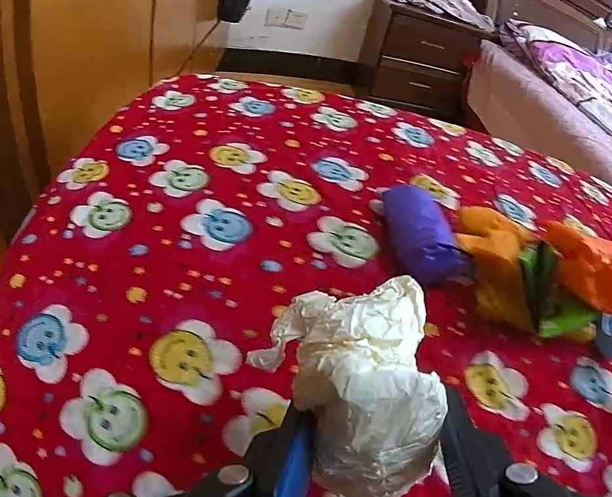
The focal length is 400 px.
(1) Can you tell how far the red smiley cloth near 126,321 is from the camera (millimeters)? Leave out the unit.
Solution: 174
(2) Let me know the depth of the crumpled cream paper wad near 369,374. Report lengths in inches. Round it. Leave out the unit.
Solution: 3
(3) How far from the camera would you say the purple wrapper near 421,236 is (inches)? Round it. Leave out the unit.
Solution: 8
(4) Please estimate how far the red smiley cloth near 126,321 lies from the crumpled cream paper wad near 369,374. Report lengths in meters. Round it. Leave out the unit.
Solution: 0.13
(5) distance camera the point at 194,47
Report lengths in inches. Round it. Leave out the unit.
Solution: 41
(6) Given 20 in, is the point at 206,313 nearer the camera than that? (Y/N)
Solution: Y.
